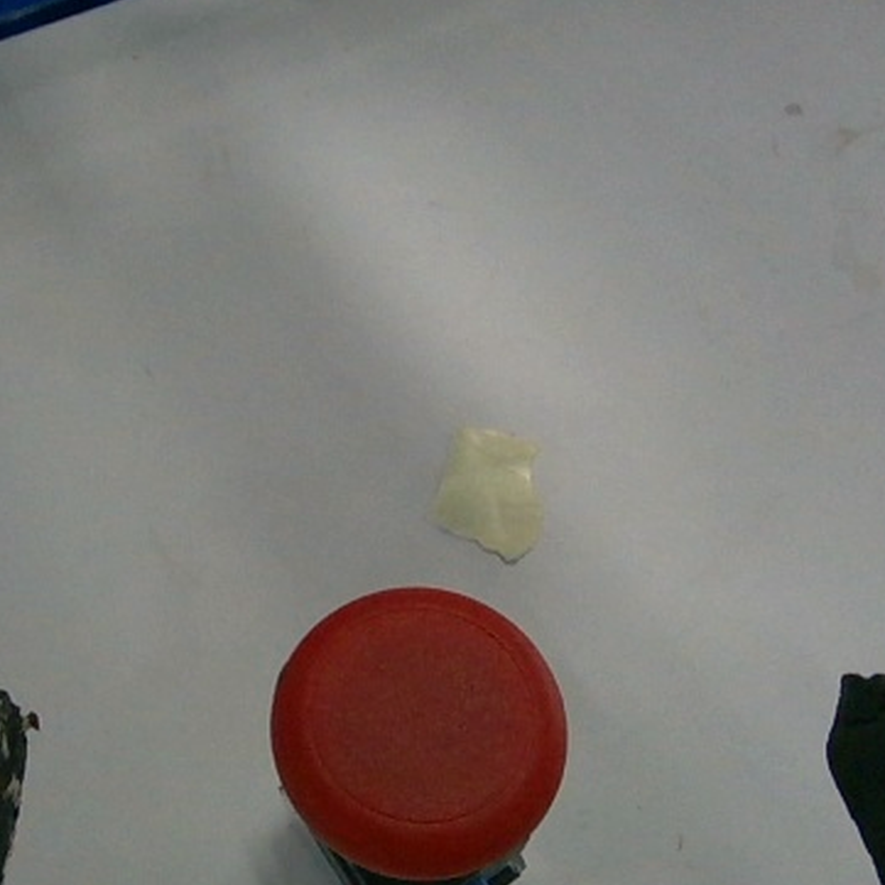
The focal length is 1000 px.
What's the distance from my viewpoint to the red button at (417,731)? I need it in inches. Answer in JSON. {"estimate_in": 4.9}
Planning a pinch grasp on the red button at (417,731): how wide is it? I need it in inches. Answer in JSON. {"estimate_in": 1.5}
